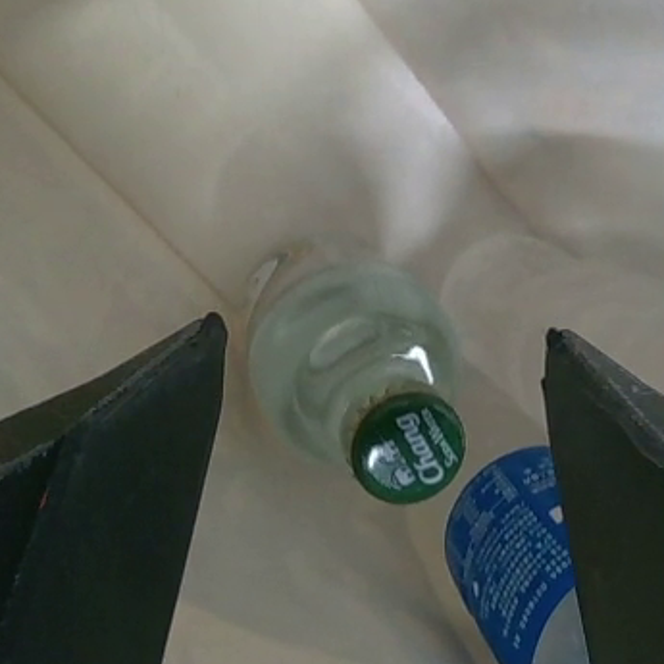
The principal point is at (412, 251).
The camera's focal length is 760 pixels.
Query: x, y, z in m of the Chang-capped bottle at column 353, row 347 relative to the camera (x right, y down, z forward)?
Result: [-0.015, 0.025, 0.195]
